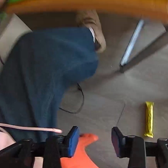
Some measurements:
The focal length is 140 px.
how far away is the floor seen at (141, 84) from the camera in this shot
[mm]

581 millimeters.

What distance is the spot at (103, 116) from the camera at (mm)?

592 millimeters.

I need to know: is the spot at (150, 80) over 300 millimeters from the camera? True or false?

True.

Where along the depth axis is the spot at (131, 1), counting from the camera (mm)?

97 millimeters.

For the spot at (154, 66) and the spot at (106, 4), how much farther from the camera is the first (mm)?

474 millimeters.

